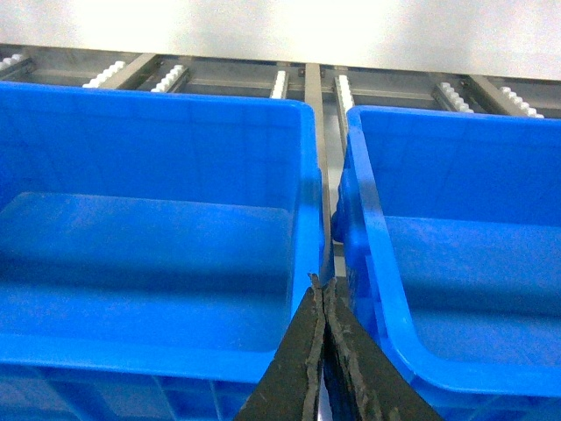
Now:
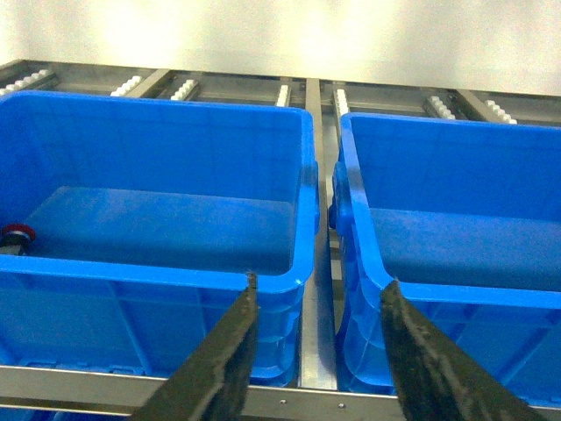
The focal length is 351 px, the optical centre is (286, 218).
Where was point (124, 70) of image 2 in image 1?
[106, 54]
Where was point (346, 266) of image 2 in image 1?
[358, 301]
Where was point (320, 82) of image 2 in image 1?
[320, 67]
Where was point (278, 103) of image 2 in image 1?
[274, 92]
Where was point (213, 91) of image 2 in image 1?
[204, 78]
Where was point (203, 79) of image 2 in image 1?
[193, 64]
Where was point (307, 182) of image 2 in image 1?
[308, 201]
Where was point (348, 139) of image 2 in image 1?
[358, 140]
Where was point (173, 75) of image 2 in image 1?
[160, 60]
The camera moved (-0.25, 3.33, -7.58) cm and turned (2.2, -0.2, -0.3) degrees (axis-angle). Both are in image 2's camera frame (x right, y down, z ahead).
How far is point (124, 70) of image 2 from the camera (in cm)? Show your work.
In image 1: (106, 54)
Lens distortion: small
Without the rotation = (106, 54) rotated by (-2.2, 0.2, 0.3) degrees = (111, 69)
Disparity in x = 111 - 124 = -13 px
Pixels from centre = 111 - 286 = -175 px
Depth = (focal length * move right - pixels from centre * move ahead) / disparity = (351 * (-0.25) - (-175) * (-7.58)) / (-13) = (-87.75 - 1326.5) / (-13) = -1414.25 / (-13) = 108.8 cm
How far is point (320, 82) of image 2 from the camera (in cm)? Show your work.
In image 1: (320, 67)
Lens distortion: small
Without the rotation = (320, 67) rotated by (-2.2, 0.2, 0.3) degrees = (321, 83)
Disparity in x = 321 - 320 = 1 px, too small to triangulate
Depth by eye: about 109.9 cm
